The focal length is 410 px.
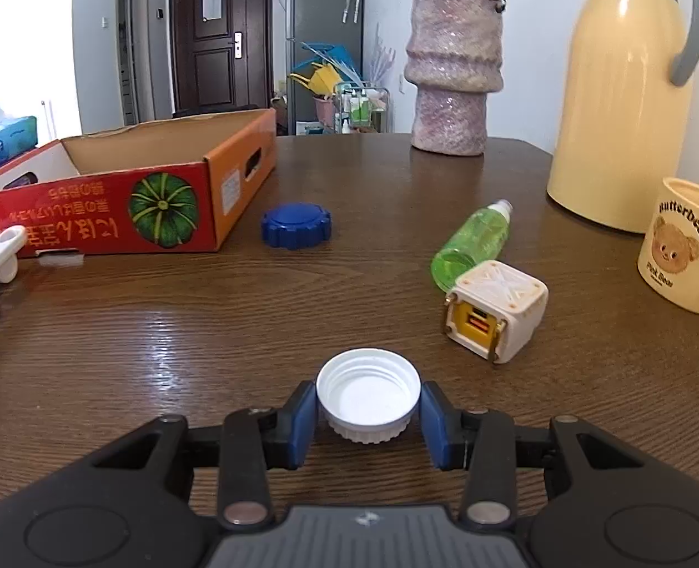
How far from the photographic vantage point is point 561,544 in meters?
0.044

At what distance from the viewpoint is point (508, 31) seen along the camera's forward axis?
781 mm

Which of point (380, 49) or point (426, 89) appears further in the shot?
point (380, 49)

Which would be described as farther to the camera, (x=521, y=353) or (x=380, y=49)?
(x=380, y=49)

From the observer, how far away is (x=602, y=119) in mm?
305

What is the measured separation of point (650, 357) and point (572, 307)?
0.062 m

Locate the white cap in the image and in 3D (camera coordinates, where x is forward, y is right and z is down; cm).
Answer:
[369,396], at (14.1, 0.7, 3.9)

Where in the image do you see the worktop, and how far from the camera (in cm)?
(200, 338), 21.3 cm

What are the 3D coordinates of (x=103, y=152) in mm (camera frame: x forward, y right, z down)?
(464, -331, -176)

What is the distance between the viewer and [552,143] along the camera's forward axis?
69.5 cm

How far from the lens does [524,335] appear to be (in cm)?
19.6

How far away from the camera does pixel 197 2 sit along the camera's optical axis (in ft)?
11.603

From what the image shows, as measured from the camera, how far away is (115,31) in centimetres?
250.8

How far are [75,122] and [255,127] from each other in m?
2.697

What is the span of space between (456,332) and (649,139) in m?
0.277

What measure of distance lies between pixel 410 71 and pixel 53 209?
1.478ft

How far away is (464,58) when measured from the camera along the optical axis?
44.2 centimetres

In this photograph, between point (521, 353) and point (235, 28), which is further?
point (235, 28)

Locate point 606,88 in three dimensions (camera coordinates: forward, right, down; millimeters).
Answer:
(290, 228, -179)
